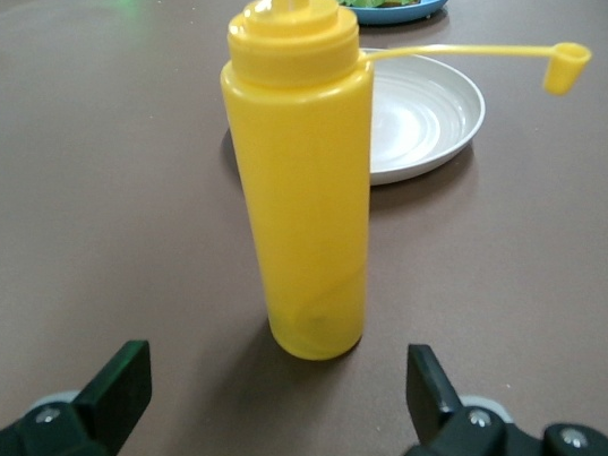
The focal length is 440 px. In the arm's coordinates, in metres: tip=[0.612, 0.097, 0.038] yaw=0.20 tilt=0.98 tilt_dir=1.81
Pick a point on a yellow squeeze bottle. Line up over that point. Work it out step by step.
Yellow squeeze bottle: at (298, 76)
Where the gripper would land: (293, 399)
Offset right in the picture ≈ 0.015 m
Offset up in the picture ≈ 0.023 m
Picture right, in the arm's axes = (cos(yaw), sin(yaw)) = (cos(0.20), sin(0.20)) = (0.980, 0.199)
Picture up, in the arm's axes = (-sin(yaw), cos(yaw)) = (-0.199, 0.980)
Move = offset right × picture right + offset up × picture up = 0.015 × (0.980, 0.199) + 0.023 × (-0.199, 0.980) = (0.010, 0.026) m
New position = tip + move = (0.612, 0.097) + (0.010, 0.026) = (0.622, 0.123) m
Distance to move = √(0.010² + 0.026²) = 0.028 m
Lined up to begin with (within 0.02 m)? 0.028 ≥ 0.02, so no
